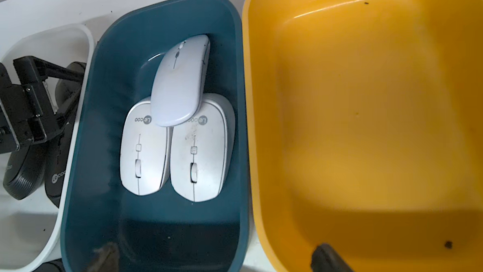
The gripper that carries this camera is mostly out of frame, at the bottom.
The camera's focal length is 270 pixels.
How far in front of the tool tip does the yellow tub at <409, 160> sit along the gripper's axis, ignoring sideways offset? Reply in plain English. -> 0.114 m in the pointing direction.
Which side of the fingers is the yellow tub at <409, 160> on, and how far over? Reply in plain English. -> Something like 0.152 m to the right.
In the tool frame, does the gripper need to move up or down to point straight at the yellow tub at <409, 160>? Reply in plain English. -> Go down.
